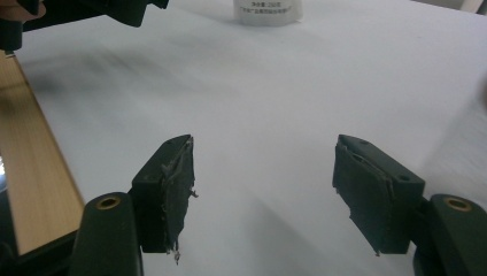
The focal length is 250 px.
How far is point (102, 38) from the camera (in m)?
0.312
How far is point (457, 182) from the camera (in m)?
0.154
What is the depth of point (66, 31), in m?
0.327
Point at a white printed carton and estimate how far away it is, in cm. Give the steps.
Pixel: (267, 12)
Edge pixels: (234, 13), (302, 13)
Size in the image = 302 - 234 = 68 px
Real size ≈ 9.2 cm
Distance from the camera = focal length · real size / size in the image = 250 · 9.2 / 68 = 33.8 cm
